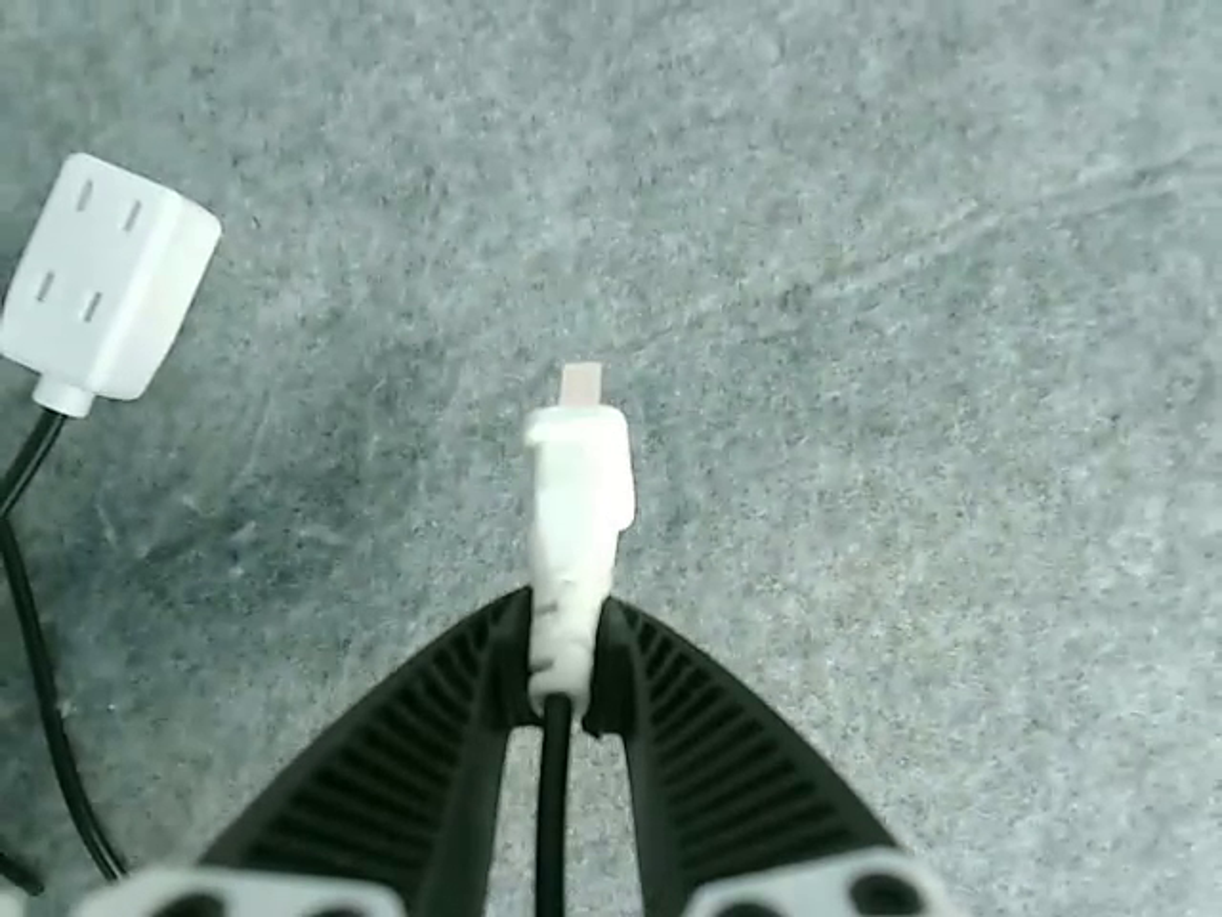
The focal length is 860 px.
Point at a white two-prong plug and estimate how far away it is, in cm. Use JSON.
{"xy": [577, 488], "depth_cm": 12.7}
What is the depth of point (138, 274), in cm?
18.9
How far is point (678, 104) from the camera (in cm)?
20.8
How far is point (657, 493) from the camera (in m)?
0.21
